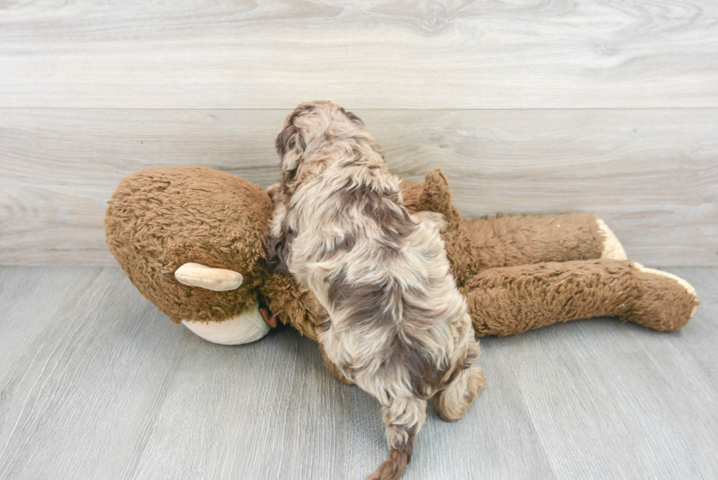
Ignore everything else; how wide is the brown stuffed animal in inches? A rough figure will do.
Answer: Around 8 in, I'd say.
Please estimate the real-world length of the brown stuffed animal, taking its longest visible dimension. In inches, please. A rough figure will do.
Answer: That's around 26 in.
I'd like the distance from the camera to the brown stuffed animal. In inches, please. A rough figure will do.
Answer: The depth is 27 in.
